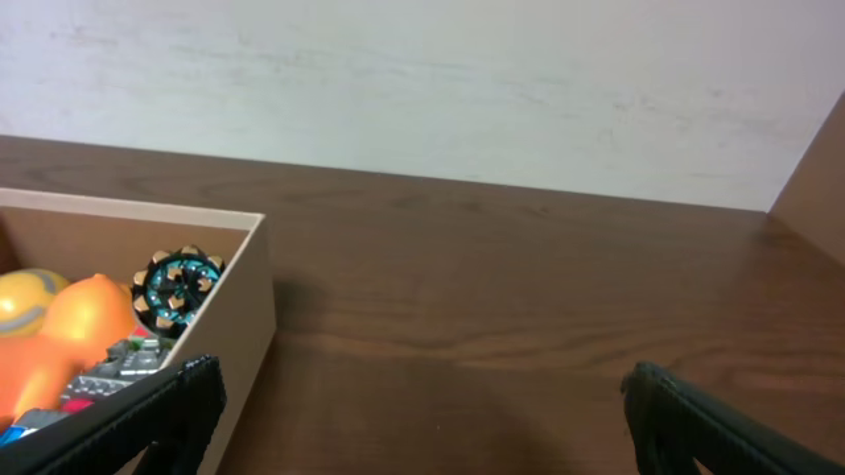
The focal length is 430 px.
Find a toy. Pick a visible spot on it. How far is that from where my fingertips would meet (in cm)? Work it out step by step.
Where the fingertips would meet: at (417, 393), depth ≈ 9.5 cm
Toy: at (177, 279), depth ≈ 22.4 cm
Forward = object depth - fingertip depth = 22.4 - 9.5 = 12.9 cm
Right of the fingertips ≈ -12.7 cm
Down from the fingertips ≈ -1.2 cm
Distance = sqrt(forward^2 + right^2 + down^2) = sqrt(12.9^2 + (-12.7)^2 + (-1.2)^2) = 18.1 cm
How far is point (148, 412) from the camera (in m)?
0.072
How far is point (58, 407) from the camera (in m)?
0.200
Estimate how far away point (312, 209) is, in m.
0.498
